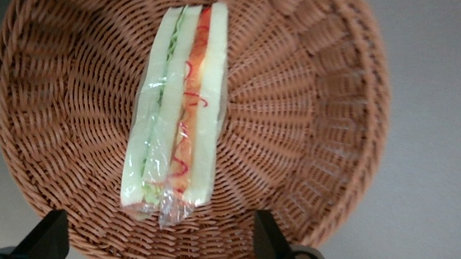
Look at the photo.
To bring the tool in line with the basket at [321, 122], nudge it right.
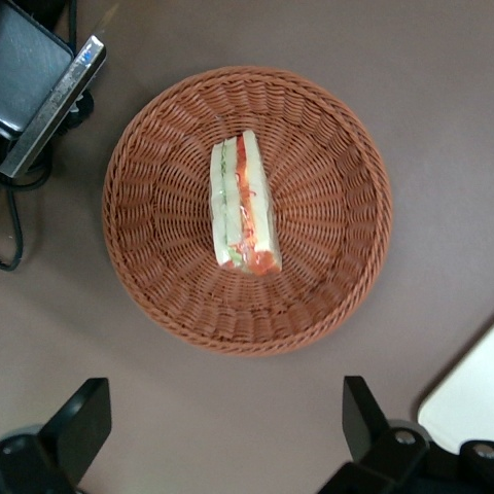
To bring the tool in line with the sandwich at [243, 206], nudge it left.
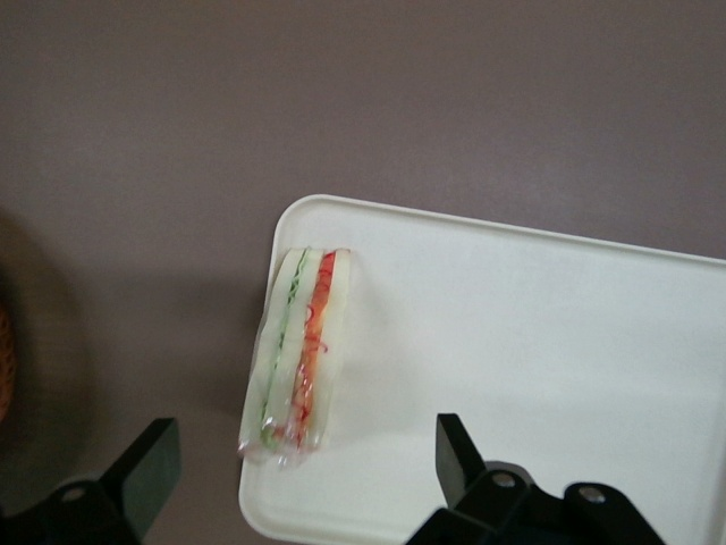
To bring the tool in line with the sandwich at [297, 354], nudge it left.
